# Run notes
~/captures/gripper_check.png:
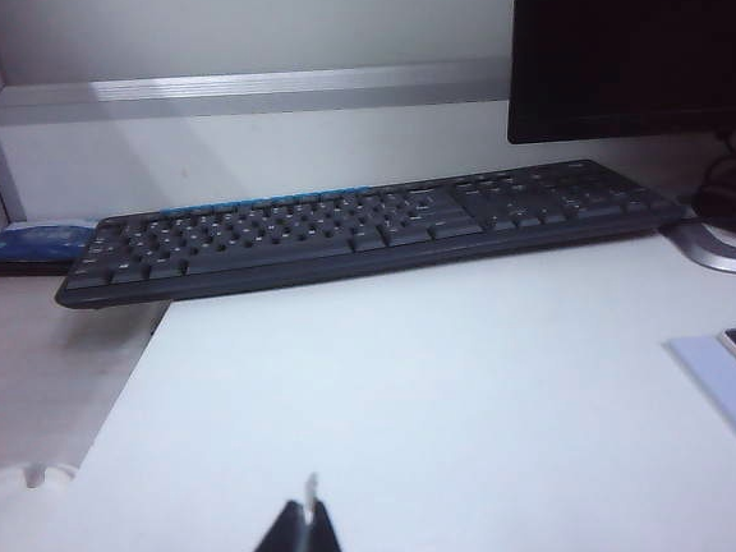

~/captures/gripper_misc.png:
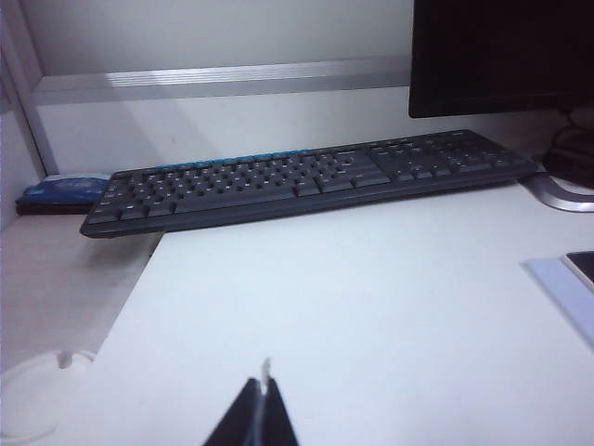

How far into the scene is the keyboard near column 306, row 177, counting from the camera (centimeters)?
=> 42.7 cm
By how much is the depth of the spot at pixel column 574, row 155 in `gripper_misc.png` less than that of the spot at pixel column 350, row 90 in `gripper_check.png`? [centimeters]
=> 12.6 cm
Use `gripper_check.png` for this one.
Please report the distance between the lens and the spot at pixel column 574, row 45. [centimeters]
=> 37.9 cm
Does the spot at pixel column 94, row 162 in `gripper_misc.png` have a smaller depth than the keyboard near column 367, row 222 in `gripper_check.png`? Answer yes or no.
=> no
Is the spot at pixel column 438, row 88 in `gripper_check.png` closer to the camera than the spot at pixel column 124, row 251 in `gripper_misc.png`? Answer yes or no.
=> no
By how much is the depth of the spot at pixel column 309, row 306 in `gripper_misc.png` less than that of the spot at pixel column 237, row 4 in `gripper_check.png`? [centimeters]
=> 25.1 cm
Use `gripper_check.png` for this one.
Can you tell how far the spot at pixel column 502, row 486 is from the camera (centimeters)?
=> 23.8 cm
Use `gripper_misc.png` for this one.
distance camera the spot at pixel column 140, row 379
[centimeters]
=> 24.2 cm
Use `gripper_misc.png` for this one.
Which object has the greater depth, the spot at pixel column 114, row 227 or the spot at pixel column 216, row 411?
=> the spot at pixel column 114, row 227
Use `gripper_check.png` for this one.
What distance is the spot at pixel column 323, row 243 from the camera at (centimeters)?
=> 40.5 cm
